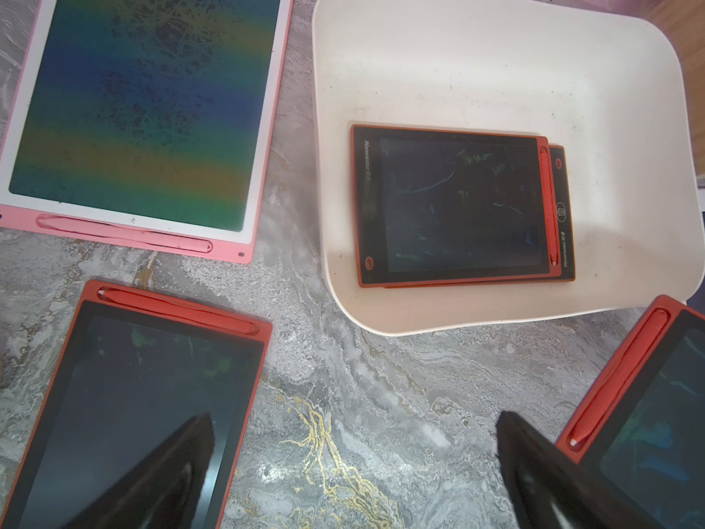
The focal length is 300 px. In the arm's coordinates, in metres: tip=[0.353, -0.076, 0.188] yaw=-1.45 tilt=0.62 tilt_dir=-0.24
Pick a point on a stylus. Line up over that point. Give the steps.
Stylus: pixel (606, 395)
Spot straight below the gripper: (307, 342)
Error right in the image ≈ 0.201 m
Error up in the image ≈ -0.028 m
Image right, in the arm's axes = (cos(yaw), sin(yaw)) = (cos(-1.45), sin(-1.45)) = (0.121, -0.993)
Image up, in the arm's axes = (-sin(yaw), cos(yaw)) = (0.993, 0.121)
Move = error right × image right + error up × image up = 0.201 × (0.121, -0.993) + (-0.028) × (0.993, 0.121) = (-0.003, -0.203) m
Goal = tip + move = (0.353, -0.076) + (-0.003, -0.203) = (0.350, -0.279) m
Distance to move = √((-0.003)² + (-0.203)²) = 0.203 m
Lined up before the move (within 0.02 m)? 0.203 ≥ 0.02, so no
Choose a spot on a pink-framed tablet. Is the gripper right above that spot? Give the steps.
Pink-framed tablet: pixel (133, 162)
Spot straight below the gripper: (307, 342)
Error right in the image ≈ -0.142 m
Error up in the image ≈ 0.141 m
Image right, in the arm's axes = (cos(yaw), sin(yaw)) = (cos(-1.45), sin(-1.45)) = (0.121, -0.993)
Image up, in the arm's axes = (-sin(yaw), cos(yaw)) = (0.993, 0.121)
Move = error right × image right + error up × image up = -0.142 × (0.121, -0.993) + 0.141 × (0.993, 0.121) = (0.123, 0.158) m
Goal = tip + move = (0.353, -0.076) + (0.123, 0.158) = (0.476, 0.082) m
Distance to move = √(0.123² + 0.158²) = 0.200 m
Lined up (within 0.02 m)? 0.200 ≥ 0.02, so no
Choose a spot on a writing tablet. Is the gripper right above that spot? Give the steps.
Writing tablet: pixel (456, 210)
Spot straight below the gripper: (307, 342)
Error right in the image ≈ 0.146 m
Error up in the image ≈ 0.117 m
Image right, in the arm's axes = (cos(yaw), sin(yaw)) = (cos(-1.45), sin(-1.45)) = (0.121, -0.993)
Image up, in the arm's axes = (-sin(yaw), cos(yaw)) = (0.993, 0.121)
Move = error right × image right + error up × image up = 0.146 × (0.121, -0.993) + 0.117 × (0.993, 0.121) = (0.134, -0.131) m
Goal = tip + move = (0.353, -0.076) + (0.134, -0.131) = (0.487, -0.207) m
Distance to move = √(0.134² + (-0.131)²) = 0.187 m
Lined up (within 0.02 m)? 0.187 ≥ 0.02, so no
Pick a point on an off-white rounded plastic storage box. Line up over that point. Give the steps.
Off-white rounded plastic storage box: pixel (573, 76)
Spot straight below the gripper: (307, 342)
Error right in the image ≈ 0.294 m
Error up in the image ≈ 0.268 m
Image right, in the arm's axes = (cos(yaw), sin(yaw)) = (cos(-1.45), sin(-1.45)) = (0.121, -0.993)
Image up, in the arm's axes = (-sin(yaw), cos(yaw)) = (0.993, 0.121)
Move = error right × image right + error up × image up = 0.294 × (0.121, -0.993) + 0.268 × (0.993, 0.121) = (0.302, -0.260) m
Goal = tip + move = (0.353, -0.076) + (0.302, -0.260) = (0.655, -0.336) m
Distance to move = √(0.302² + (-0.260)²) = 0.399 m
Lined up before the move (within 0.02 m)? 0.399 ≥ 0.02, so no
